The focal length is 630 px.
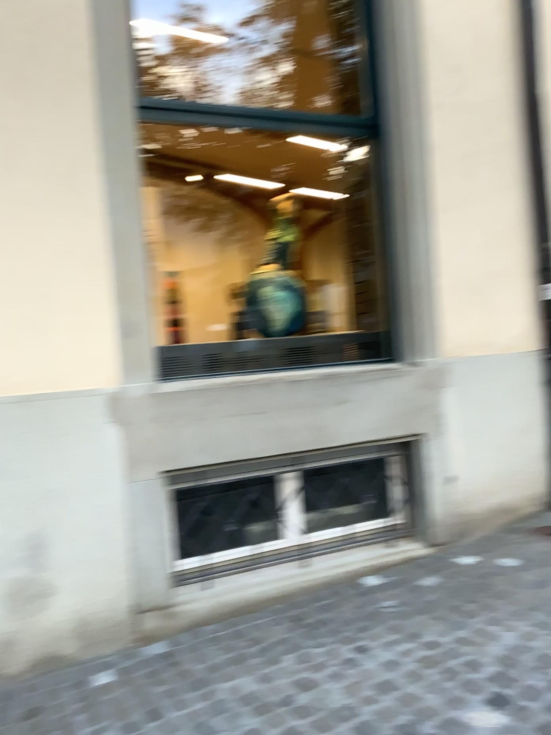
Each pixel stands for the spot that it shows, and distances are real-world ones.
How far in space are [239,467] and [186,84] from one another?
188cm

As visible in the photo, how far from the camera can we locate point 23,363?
106 inches

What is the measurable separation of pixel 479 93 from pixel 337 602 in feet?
9.37

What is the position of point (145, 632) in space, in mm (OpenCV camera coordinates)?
(-590, 1197, 2866)

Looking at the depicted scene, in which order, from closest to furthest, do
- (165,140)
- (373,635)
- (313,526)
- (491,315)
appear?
1. (373,635)
2. (165,140)
3. (313,526)
4. (491,315)

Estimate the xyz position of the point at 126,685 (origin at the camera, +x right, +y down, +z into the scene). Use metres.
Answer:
(-0.59, 1.28, 2.55)

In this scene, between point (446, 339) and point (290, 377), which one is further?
point (446, 339)

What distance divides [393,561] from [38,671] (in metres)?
1.78

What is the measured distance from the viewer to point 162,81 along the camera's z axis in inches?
118

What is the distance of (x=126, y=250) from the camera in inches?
112

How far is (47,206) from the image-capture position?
2724 millimetres

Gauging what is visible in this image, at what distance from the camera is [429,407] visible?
341cm

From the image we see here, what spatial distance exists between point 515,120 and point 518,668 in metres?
2.93

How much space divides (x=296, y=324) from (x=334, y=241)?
0.56m

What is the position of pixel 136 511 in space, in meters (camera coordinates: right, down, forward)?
(-0.63, 0.65, 2.86)

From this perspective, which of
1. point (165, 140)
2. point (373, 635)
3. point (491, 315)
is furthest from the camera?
point (491, 315)

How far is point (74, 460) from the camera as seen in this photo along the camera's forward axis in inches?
109

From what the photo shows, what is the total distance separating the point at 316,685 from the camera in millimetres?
2368

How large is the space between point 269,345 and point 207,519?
0.99 meters

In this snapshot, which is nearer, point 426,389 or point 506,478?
point 426,389

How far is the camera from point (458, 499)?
3.49 meters

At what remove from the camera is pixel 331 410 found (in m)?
3.21

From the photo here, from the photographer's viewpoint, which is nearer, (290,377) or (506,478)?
(290,377)
